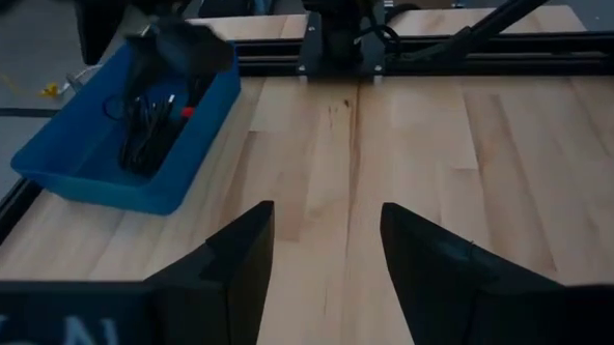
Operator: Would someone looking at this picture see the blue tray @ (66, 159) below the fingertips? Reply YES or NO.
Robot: NO
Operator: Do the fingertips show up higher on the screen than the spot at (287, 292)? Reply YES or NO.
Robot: YES
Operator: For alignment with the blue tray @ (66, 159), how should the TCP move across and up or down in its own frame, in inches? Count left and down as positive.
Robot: (12.4, 3.4)
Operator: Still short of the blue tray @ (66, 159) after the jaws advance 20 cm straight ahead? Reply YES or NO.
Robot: YES
